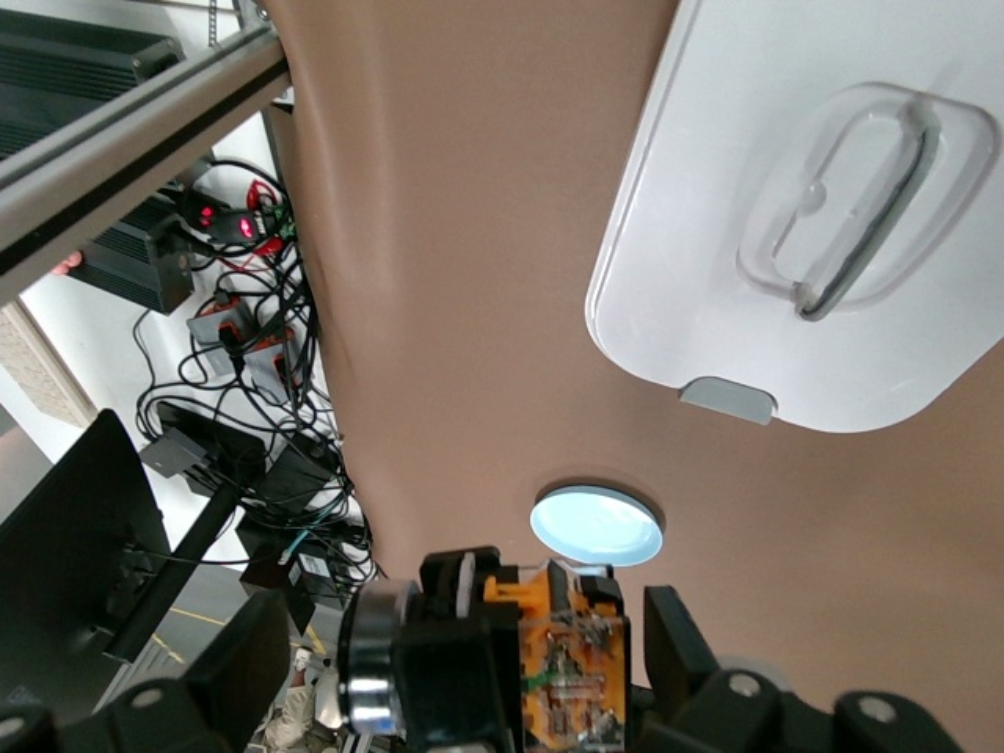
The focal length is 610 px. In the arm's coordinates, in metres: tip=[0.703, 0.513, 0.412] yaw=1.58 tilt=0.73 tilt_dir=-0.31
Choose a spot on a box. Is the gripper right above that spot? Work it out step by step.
Box: at (816, 236)
Where the gripper would land: (637, 70)
Error right in the picture ≈ 0.119 m
Error up in the picture ≈ -0.025 m
Picture right, in the arm's axes = (cos(yaw), sin(yaw)) = (cos(1.58), sin(1.58)) = (-0.009, 1.000)
Picture up, in the arm's axes = (-sin(yaw), cos(yaw)) = (-1.000, -0.009)
Move = error right · picture right + error up · picture up = 0.119 · (-0.009, 1.000) + (-0.025) · (-1.000, -0.009) = (0.024, 0.119) m
Target = tip + move = (0.703, 0.513) + (0.024, 0.119) = (0.727, 0.632) m
Distance to move = √(0.024² + 0.119²) = 0.121 m
Lined up (within 0.02 m)? 0.121 ≥ 0.02, so no
